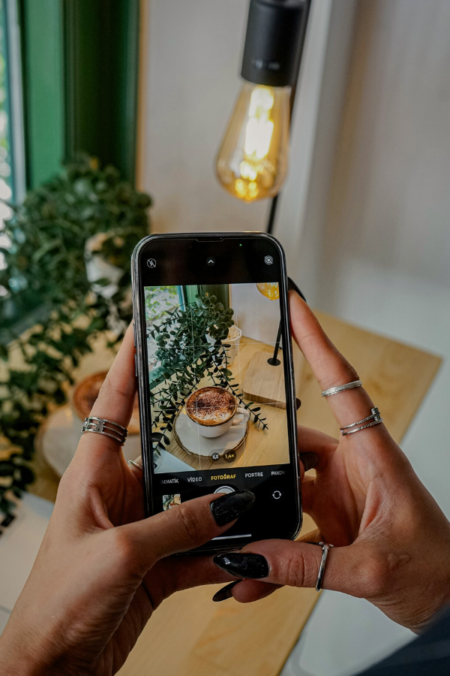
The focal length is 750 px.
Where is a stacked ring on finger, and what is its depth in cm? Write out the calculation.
Location: (106, 428)
Edges: (84, 421), (127, 435)
Span in pixels = √((127 − 84)² + (435 − 421)²) = 45 px
Real span ≈ 2.1 cm
Depth = focal length × real span / span in pixels = 750 × 2.1 / 45 = 35.0 cm
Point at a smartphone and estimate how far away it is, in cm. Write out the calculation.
Location: (217, 378)
Edges: (197, 234), (240, 545)
Span in pixels = √((240 − 197)² + (545 − 234)²) = 314 px
Real span ≈ 14.3 cm
Depth = focal length × real span / span in pixels = 750 × 14.3 / 314 = 34.2 cm
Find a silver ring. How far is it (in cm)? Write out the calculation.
Location: (322, 564)
Edges: (317, 590), (326, 544)
Span in pixels = √((326 − 317)² + (590 − 544)²) = 47 px
Real span ≈ 2.0 cm
Depth = focal length × real span / span in pixels = 750 × 2.0 / 47 = 31.9 cm
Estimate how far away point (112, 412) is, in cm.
34.4
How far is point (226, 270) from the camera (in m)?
0.348
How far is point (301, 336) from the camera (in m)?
0.363
